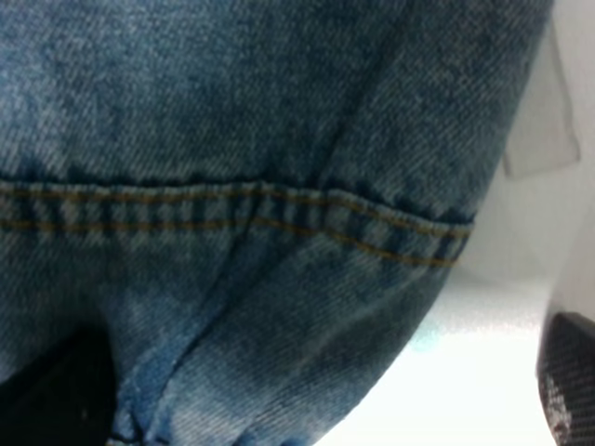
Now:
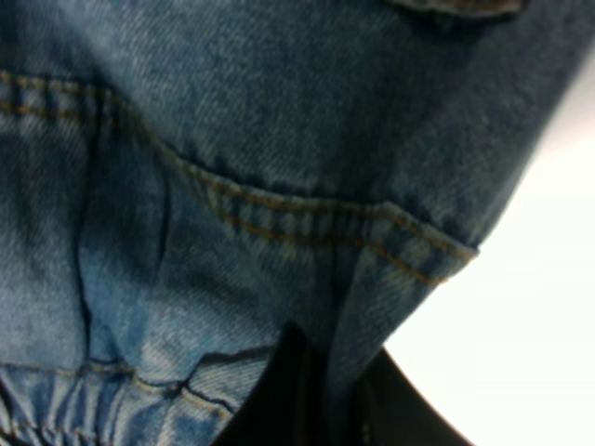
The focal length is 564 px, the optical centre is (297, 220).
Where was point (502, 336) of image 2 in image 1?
out of view
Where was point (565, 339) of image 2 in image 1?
out of view
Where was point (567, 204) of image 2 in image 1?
out of view
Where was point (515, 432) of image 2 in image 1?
out of view
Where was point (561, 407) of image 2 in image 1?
out of view
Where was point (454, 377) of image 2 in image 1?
out of view
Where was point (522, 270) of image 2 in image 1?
out of view
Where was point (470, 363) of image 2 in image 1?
out of view
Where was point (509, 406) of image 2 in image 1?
out of view
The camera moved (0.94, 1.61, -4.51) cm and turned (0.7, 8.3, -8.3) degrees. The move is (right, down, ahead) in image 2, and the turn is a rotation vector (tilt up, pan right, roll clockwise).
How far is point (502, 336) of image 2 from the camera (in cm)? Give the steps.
Match in image 1: out of view, so can't triangulate
Depth by eye ≈ 18.0 cm
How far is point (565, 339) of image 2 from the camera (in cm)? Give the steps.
Match in image 1: out of view, so can't triangulate
Depth by eye ≈ 18.2 cm
